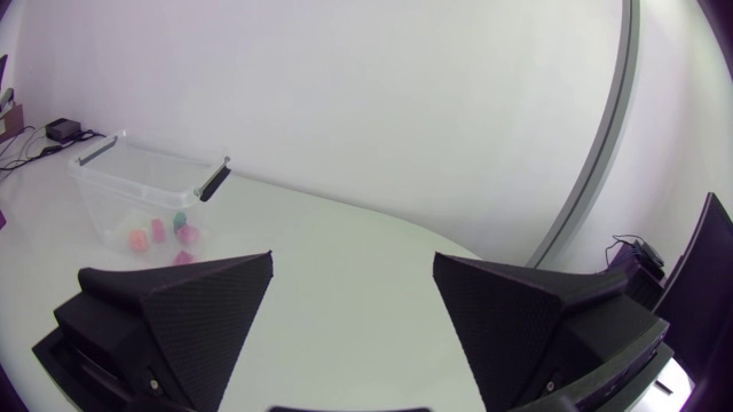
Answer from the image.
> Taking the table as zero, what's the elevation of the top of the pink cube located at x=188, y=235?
It reaches 2.4 centimetres.
